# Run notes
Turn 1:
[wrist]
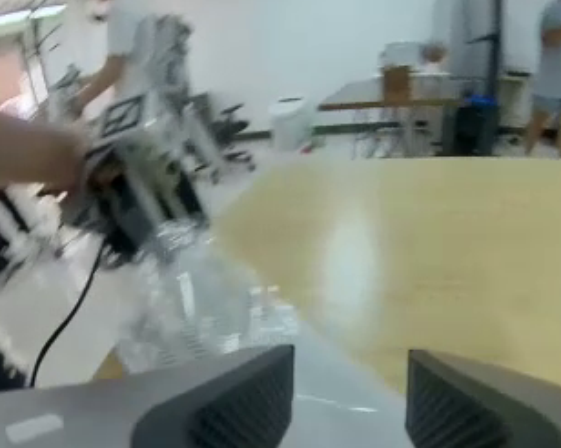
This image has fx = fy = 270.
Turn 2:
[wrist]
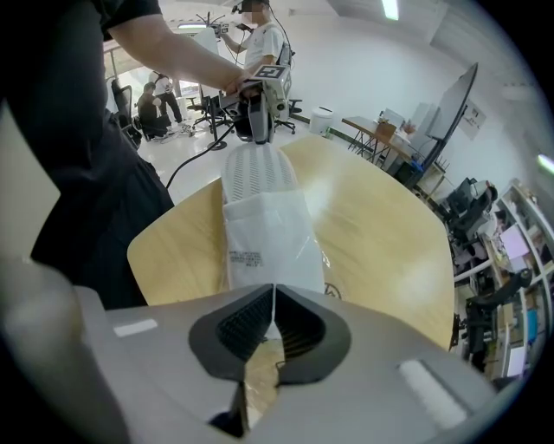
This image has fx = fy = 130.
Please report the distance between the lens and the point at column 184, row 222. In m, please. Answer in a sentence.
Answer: The distance from the camera to the point at column 184, row 222 is 0.17 meters.
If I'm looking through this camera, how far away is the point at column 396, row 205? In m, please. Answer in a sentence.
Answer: The camera sees the point at column 396, row 205 at a depth of 0.25 meters.
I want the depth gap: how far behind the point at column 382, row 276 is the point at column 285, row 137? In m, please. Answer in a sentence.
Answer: Seen from the camera, the point at column 285, row 137 lies further off than the point at column 382, row 276 by about 1.94 meters.
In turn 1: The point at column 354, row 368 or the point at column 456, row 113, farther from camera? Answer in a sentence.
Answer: Of the point at column 354, row 368 and the point at column 456, row 113, the one farther from the camera is the point at column 456, row 113.
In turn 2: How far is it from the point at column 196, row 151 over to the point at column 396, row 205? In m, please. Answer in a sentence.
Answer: Going straight from the point at column 196, row 151 to the point at column 396, row 205 covers 2.30 meters.
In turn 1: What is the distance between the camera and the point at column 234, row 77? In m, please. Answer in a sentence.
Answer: Seen from the camera, the point at column 234, row 77 lies at a depth of 3.18 meters.
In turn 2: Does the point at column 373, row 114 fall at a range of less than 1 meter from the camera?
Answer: No.
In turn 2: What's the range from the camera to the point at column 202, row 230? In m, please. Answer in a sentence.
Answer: The z-distance from the camera to the point at column 202, row 230 is 0.17 meters.
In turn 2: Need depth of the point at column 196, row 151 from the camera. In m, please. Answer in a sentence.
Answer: Seen from the camera, the point at column 196, row 151 lies at a depth of 1.68 meters.
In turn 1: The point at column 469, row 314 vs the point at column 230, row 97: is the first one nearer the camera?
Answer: Yes.
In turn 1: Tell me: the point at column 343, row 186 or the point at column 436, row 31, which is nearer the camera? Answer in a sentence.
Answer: Comparing the point at column 343, row 186 and the point at column 436, row 31, the smaller distance from the camera belongs to the point at column 343, row 186.
